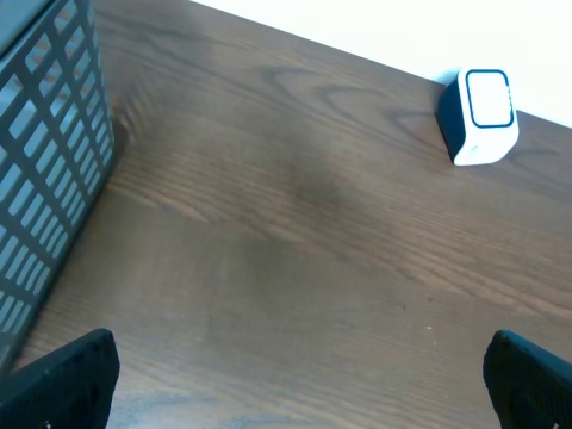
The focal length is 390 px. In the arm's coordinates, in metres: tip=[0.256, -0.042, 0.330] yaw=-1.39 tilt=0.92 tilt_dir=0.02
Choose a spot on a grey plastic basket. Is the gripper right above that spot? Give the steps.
Grey plastic basket: at (13, 130)
Spot straight below the gripper: (224, 386)
Offset right in the picture ≈ -0.153 m
Offset up in the picture ≈ 0.137 m
Picture right, in the arm's axes = (cos(yaw), sin(yaw)) = (cos(-1.39), sin(-1.39)) = (0.180, -0.984)
Picture up, in the arm's axes = (-sin(yaw), cos(yaw)) = (0.984, 0.180)
Move = offset right × picture right + offset up × picture up = -0.153 × (0.180, -0.984) + 0.137 × (0.984, 0.180) = (0.107, 0.175) m
Target = tip + move = (0.256, -0.042) + (0.107, 0.175) = (0.363, 0.133) m
Distance to move = √(0.107² + 0.175²) = 0.205 m
Lined up (within 0.02 m)? 0.205 ≥ 0.02, so no
